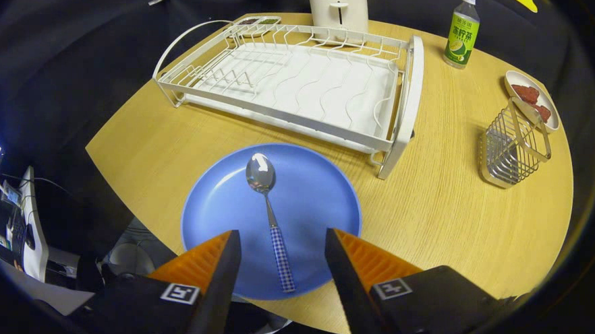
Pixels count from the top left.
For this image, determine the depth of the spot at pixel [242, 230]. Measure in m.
0.218
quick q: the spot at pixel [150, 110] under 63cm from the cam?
Yep
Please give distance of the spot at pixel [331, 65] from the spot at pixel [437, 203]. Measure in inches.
12.0
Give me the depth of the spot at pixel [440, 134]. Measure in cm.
26.3
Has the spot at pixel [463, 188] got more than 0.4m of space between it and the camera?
Nope
